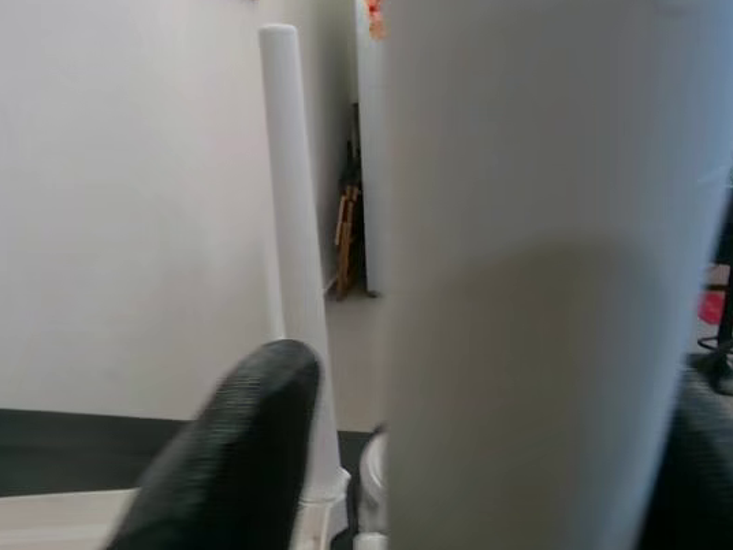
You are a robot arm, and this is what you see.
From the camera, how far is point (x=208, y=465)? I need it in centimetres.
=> 6.5 cm
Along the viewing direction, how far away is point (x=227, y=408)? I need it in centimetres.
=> 7.4 cm
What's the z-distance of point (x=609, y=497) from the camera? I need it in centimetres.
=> 5.9 cm
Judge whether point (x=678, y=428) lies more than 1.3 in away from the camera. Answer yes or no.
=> yes
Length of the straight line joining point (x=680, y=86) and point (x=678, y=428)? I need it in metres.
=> 0.038 m
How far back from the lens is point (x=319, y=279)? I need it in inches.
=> 16.7 in
